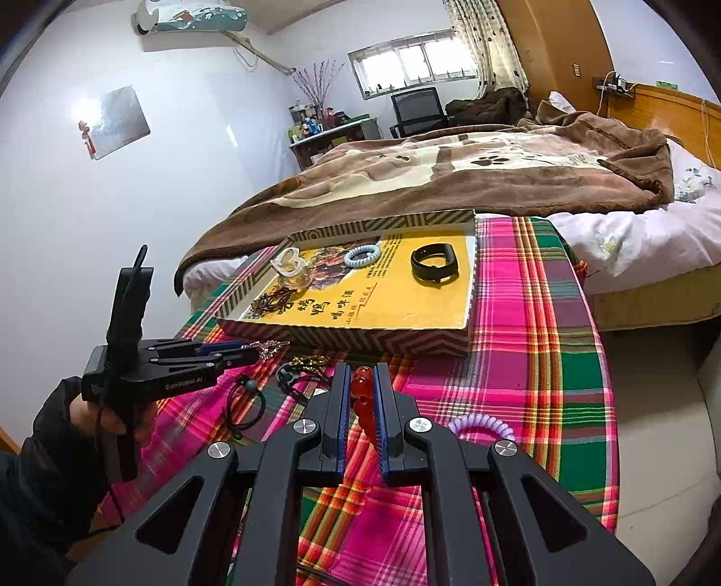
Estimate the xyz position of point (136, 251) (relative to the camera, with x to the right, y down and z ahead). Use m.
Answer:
(-1.132, -0.263, 1.067)

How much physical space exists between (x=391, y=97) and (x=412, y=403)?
2.690 metres

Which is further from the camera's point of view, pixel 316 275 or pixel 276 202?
pixel 276 202

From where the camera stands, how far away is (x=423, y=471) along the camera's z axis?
0.218ft

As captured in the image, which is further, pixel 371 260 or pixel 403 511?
pixel 371 260

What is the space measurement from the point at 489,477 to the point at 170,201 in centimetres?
172.7

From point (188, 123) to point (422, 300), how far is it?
189.0 centimetres

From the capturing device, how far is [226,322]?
332 millimetres

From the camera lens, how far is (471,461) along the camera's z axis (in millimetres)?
67

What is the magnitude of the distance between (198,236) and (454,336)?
165.9 cm

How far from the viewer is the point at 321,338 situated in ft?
0.886

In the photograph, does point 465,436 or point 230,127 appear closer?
point 465,436

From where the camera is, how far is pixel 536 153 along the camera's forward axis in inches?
30.61

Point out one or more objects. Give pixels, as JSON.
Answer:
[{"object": "lilac coil hair tie", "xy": [484, 423]}, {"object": "red bead bracelet", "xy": [363, 397]}]

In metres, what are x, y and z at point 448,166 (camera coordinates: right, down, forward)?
(0.305, -0.464, 0.827)

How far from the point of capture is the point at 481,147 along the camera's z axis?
3.151ft

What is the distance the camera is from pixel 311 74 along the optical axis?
79.51 inches

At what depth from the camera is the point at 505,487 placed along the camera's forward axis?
0.168ft
